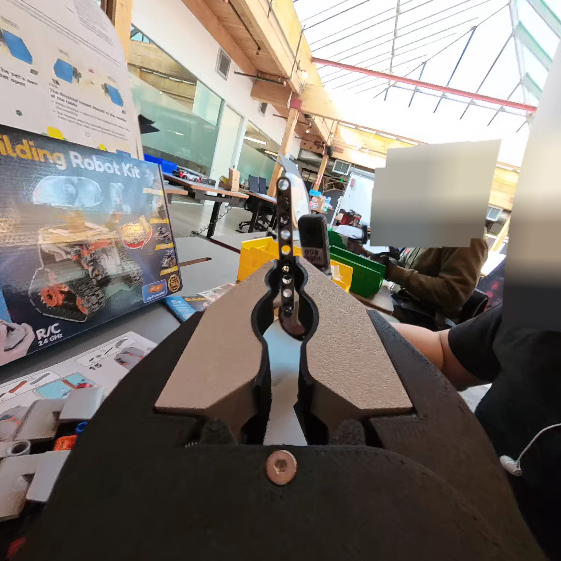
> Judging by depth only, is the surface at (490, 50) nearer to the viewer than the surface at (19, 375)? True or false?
false
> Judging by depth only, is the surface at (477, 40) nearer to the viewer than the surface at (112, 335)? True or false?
false
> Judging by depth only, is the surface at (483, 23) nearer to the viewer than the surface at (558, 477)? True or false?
false
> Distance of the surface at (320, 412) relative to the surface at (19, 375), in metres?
Around 0.350 meters, point to point.
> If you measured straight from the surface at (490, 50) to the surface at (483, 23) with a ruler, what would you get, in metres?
The distance is about 0.467 meters.
